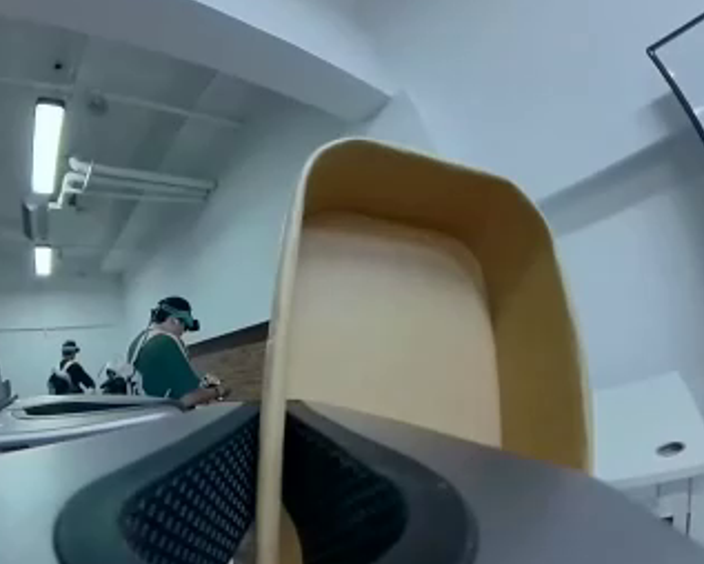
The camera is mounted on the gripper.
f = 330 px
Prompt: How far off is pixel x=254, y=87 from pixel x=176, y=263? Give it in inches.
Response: 90.7 in

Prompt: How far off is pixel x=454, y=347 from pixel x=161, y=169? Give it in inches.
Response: 135.6 in

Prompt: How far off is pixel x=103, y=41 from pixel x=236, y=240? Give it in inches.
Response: 72.6 in

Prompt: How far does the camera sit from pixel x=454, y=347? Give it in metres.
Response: 0.159 m

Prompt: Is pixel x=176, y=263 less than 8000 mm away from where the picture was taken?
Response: Yes

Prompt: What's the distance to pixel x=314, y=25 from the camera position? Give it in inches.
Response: 44.8 in

